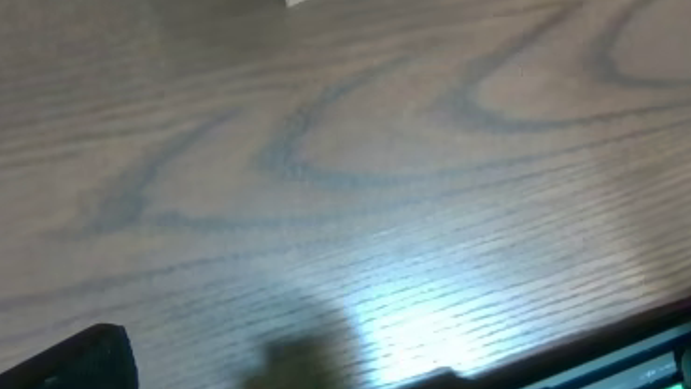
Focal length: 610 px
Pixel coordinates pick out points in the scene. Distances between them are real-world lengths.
What is the direct line distance between the spot at pixel (647,150) and the spot at pixel (223,214)?
Answer: 10.4 inches
Work out how far the spot at pixel (548,195) is from the camera's viewpoint.
Answer: 14.4 inches
How far is the spot at pixel (477,109) from the spot at pixel (443,378)?
Answer: 6.5 inches
